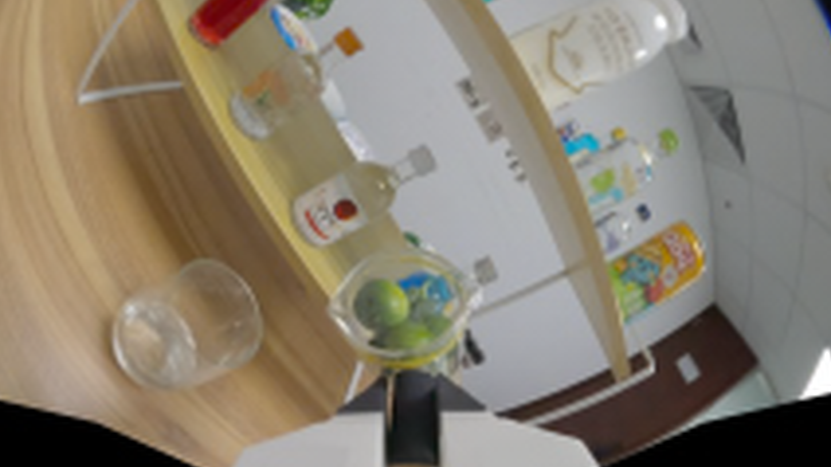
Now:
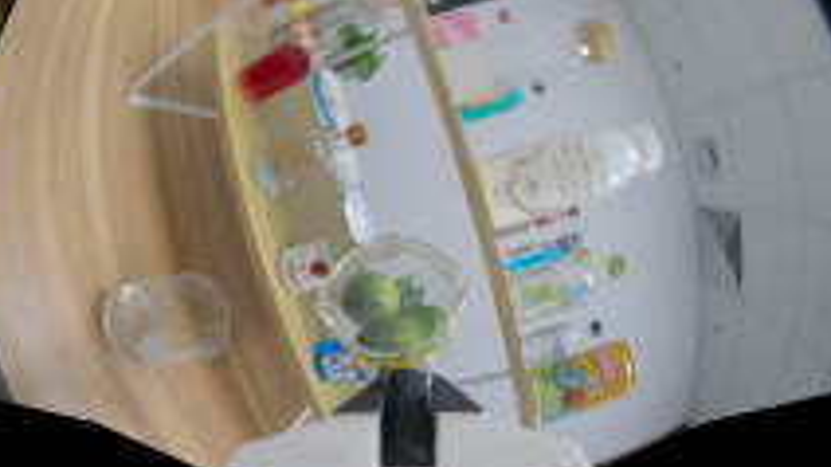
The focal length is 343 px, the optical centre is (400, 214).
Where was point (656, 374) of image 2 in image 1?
hidden
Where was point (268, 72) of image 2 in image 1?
[224, 6]
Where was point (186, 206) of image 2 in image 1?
[170, 189]
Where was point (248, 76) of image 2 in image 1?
[202, 17]
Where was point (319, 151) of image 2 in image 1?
[307, 70]
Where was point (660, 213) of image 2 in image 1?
[650, 92]
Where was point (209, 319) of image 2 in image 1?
[236, 314]
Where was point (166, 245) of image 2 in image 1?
[161, 239]
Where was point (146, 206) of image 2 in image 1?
[128, 204]
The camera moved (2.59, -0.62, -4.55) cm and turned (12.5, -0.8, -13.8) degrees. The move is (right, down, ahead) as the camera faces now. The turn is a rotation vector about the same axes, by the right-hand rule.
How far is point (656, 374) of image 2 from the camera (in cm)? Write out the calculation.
Match in image 1: hidden, so can't triangulate
Depth ≈ 181.2 cm
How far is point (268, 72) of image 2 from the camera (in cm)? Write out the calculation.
Match in image 1: (224, 6)
Lens distortion: too large to triangulate
Depth ≈ 26.0 cm
